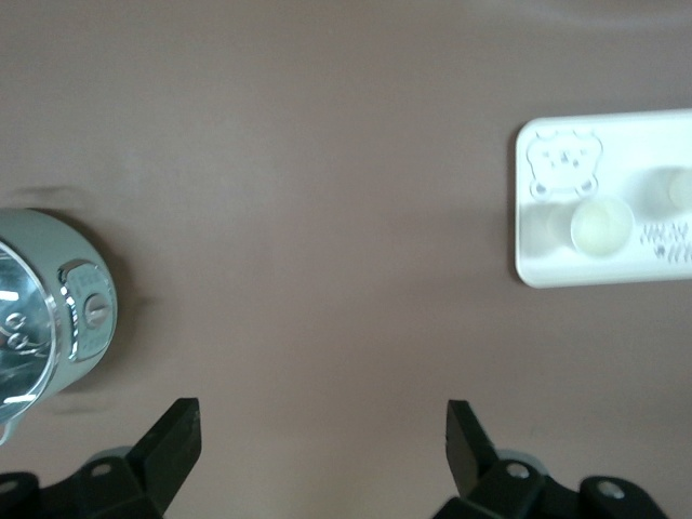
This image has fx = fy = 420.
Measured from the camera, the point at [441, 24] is 53.2 cm away.
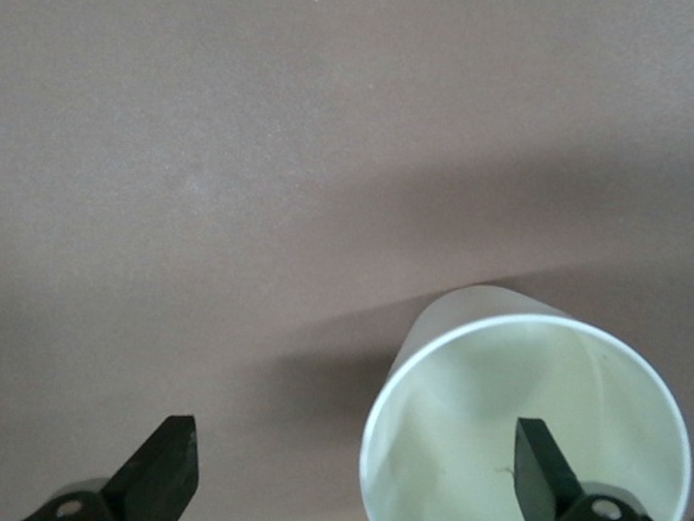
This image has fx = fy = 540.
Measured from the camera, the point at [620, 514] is 10.0 cm away.
